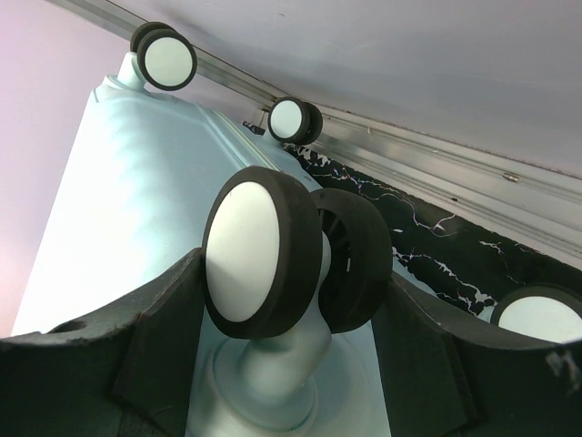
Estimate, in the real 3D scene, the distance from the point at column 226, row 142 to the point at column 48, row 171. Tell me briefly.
32.0 cm
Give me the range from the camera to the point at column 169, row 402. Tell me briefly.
Maybe 9.0 cm.
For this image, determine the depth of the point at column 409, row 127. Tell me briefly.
The depth is 40.3 cm.
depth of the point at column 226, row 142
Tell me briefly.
Roughly 28.5 cm from the viewpoint.
